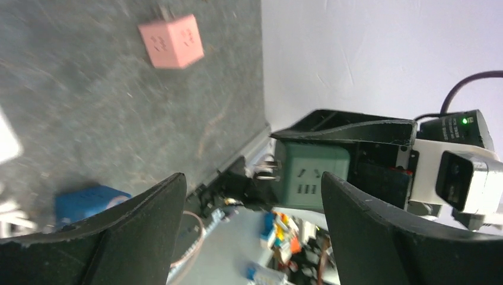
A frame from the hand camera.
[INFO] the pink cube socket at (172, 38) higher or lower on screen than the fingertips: higher
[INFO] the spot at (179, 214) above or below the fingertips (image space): below
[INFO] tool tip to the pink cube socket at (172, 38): 27.2 centimetres
